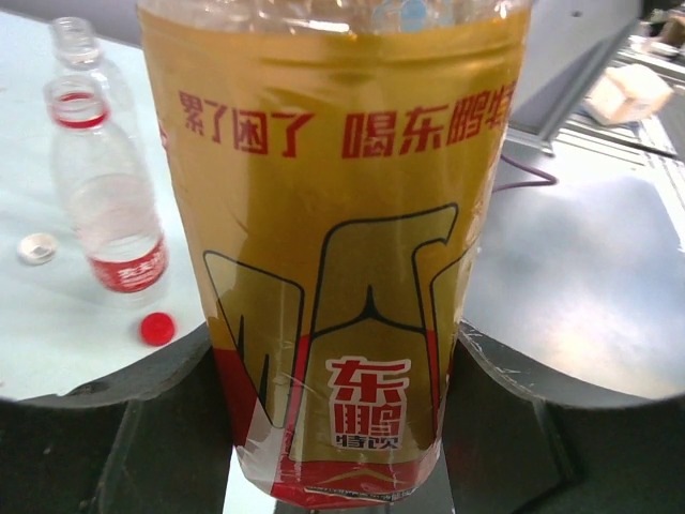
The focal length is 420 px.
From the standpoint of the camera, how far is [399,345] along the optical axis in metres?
0.09

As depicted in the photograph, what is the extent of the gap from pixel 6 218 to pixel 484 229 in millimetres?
566

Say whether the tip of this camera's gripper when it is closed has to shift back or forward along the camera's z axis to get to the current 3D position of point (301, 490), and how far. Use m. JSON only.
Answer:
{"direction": "back", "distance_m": 0.030}

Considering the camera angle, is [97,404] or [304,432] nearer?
[97,404]

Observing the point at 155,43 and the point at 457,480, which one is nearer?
the point at 155,43

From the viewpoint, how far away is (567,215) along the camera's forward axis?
0.63m

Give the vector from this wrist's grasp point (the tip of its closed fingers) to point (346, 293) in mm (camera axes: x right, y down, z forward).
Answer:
(2, -11, -72)

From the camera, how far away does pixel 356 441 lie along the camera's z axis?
10.8cm

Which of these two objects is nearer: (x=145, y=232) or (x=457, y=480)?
(x=457, y=480)

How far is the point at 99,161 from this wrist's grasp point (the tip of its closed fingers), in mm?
226

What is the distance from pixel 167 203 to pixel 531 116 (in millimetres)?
606

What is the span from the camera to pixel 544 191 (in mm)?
652

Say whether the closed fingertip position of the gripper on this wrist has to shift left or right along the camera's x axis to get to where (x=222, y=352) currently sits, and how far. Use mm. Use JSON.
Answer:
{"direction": "left", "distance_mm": 27}

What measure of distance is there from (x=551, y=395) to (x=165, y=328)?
0.39 meters

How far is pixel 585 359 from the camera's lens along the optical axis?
0.48 m

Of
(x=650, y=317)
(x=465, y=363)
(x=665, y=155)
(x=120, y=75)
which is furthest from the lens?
(x=665, y=155)

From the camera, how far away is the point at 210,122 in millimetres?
64

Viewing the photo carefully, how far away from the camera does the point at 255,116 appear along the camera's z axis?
0.06 metres

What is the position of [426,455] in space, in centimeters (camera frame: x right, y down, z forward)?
(2.3, 5.6, 11.9)

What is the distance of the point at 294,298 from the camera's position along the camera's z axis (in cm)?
7.9

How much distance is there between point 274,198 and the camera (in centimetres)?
6.8

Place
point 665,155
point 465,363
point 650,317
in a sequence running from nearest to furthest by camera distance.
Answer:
point 465,363 → point 650,317 → point 665,155

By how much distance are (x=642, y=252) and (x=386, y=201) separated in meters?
0.70

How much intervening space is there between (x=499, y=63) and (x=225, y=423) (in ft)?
0.35

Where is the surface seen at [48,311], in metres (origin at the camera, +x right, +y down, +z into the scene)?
(-0.283, 0.048, 0.393)

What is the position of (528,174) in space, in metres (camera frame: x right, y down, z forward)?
(0.293, -0.139, 0.669)
